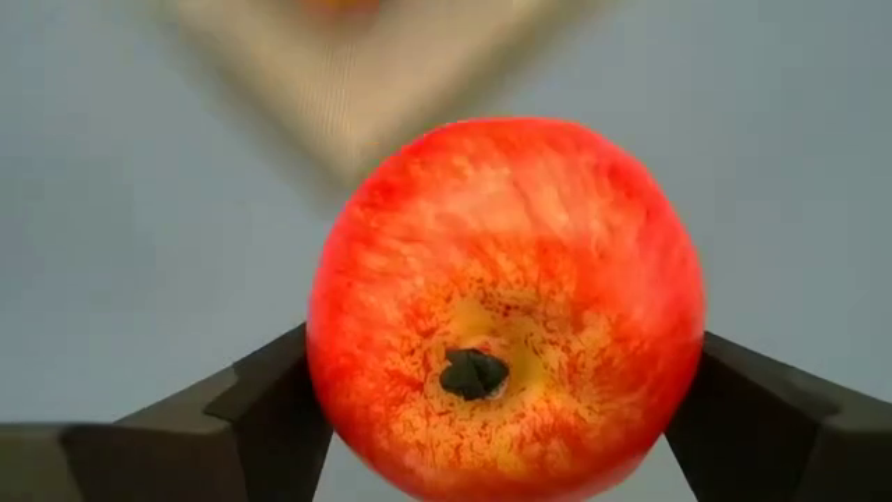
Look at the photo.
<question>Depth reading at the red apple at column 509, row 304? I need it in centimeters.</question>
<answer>6.6 cm, roughly.</answer>
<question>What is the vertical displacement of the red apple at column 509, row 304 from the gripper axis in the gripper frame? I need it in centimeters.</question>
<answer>2.6 cm up in the wrist view.</answer>
